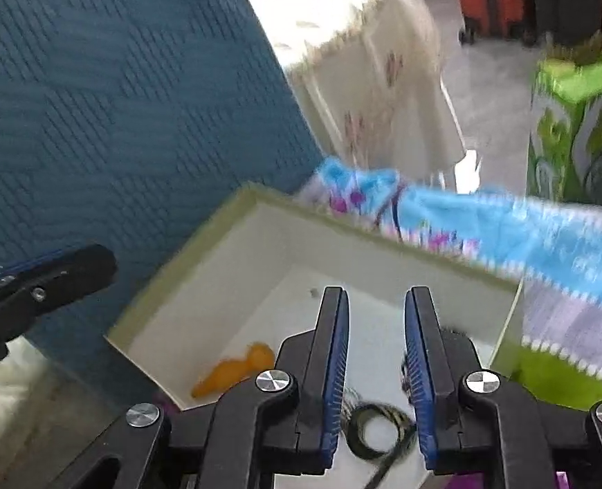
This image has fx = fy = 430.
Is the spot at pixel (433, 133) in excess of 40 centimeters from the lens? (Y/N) Y
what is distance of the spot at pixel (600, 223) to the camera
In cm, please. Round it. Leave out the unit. 32
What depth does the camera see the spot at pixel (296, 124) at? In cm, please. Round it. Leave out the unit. 44
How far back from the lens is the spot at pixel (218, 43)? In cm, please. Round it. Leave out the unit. 35
